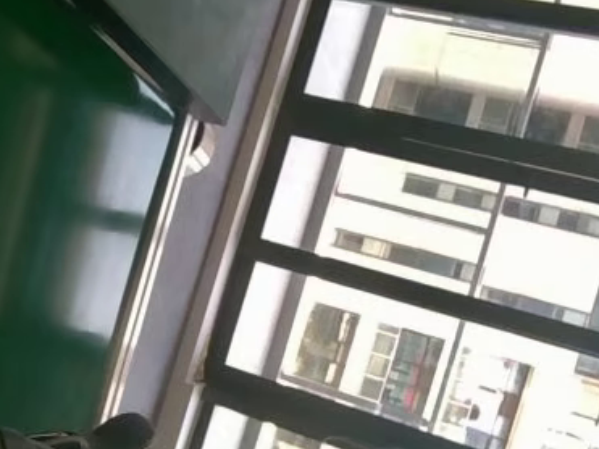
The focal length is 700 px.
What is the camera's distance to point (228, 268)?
2818mm

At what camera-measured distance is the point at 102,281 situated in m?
0.763

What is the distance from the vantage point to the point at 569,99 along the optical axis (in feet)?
9.248

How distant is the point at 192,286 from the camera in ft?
8.693

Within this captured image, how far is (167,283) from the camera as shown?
2441 mm

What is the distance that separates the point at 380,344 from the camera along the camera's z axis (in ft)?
8.942

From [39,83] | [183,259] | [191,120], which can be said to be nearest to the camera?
[39,83]

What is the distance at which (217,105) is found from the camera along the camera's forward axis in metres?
0.801

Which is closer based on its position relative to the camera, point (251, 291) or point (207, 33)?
point (207, 33)

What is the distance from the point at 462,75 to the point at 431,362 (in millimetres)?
1166

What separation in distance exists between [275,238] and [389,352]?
66.7 cm

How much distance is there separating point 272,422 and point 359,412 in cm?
34.7

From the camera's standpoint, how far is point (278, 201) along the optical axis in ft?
9.729

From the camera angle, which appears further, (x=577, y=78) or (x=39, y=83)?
(x=577, y=78)

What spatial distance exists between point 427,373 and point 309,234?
2.386 ft

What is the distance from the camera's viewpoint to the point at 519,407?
255.3cm

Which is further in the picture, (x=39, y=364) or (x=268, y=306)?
(x=268, y=306)

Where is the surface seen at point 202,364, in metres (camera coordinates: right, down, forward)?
(-0.394, 0.566, 2.751)

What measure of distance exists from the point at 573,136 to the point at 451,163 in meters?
0.451

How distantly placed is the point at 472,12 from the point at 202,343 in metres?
1.732

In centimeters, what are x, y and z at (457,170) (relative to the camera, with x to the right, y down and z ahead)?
(60.8, -20.3, 283.0)

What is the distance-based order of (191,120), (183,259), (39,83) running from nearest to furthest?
(39,83) → (191,120) → (183,259)

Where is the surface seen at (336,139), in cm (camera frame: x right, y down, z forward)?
(14.3, -34.2, 295.0)
